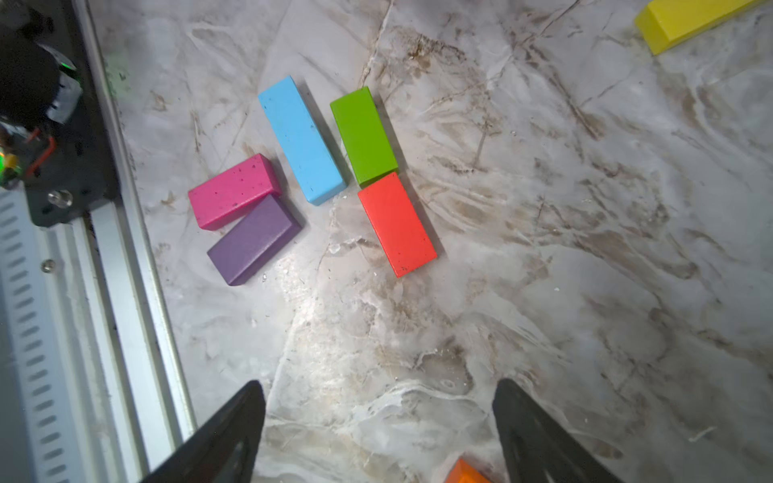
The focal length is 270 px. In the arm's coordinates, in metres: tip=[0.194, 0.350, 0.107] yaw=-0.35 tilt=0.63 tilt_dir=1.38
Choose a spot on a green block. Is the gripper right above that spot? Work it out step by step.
Green block: pixel (368, 149)
Where the gripper would land: (396, 341)
Gap right in the picture: about -0.018 m
Gap up in the picture: about 0.120 m
Picture right, in the arm's axes = (cos(yaw), sin(yaw)) = (cos(-0.35), sin(-0.35)) = (0.939, -0.343)
Picture up, in the arm's axes = (-sin(yaw), cos(yaw)) = (0.343, 0.939)
Move = gap right * picture right + gap up * picture up = -0.018 * (0.939, -0.343) + 0.120 * (0.343, 0.939) = (0.024, 0.119) m
Target = tip + move = (0.194, 0.350) + (0.024, 0.119) = (0.218, 0.469) m
Length of the move = sqrt(0.024^2 + 0.119^2) = 0.121 m
Lined up (within 0.02 m)? 0.121 >= 0.02, so no
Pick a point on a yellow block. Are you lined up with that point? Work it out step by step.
Yellow block: pixel (669, 21)
Where the gripper would land: (396, 341)
Gap right in the picture: about 0.175 m
Gap up in the picture: about 0.192 m
Picture right, in the arm's axes = (cos(yaw), sin(yaw)) = (cos(-0.35), sin(-0.35)) = (0.939, -0.343)
Picture up, in the arm's axes = (-sin(yaw), cos(yaw)) = (0.343, 0.939)
Move = gap right * picture right + gap up * picture up = 0.175 * (0.939, -0.343) + 0.192 * (0.343, 0.939) = (0.230, 0.120) m
Target = tip + move = (0.194, 0.350) + (0.230, 0.120) = (0.424, 0.470) m
Length of the move = sqrt(0.230^2 + 0.120^2) = 0.259 m
Lined up (within 0.02 m)? 0.259 >= 0.02, so no
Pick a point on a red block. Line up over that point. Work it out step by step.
Red block: pixel (395, 222)
Where the gripper would land: (396, 341)
Gap right in the picture: about 0.000 m
Gap up in the picture: about 0.072 m
Picture right, in the arm's axes = (cos(yaw), sin(yaw)) = (cos(-0.35), sin(-0.35)) = (0.939, -0.343)
Picture up, in the arm's axes = (-sin(yaw), cos(yaw)) = (0.343, 0.939)
Move = gap right * picture right + gap up * picture up = 0.000 * (0.939, -0.343) + 0.072 * (0.343, 0.939) = (0.025, 0.068) m
Target = tip + move = (0.194, 0.350) + (0.025, 0.068) = (0.219, 0.418) m
Length of the move = sqrt(0.025^2 + 0.068^2) = 0.072 m
Already lined up (within 0.02 m)? 0.072 >= 0.02, so no
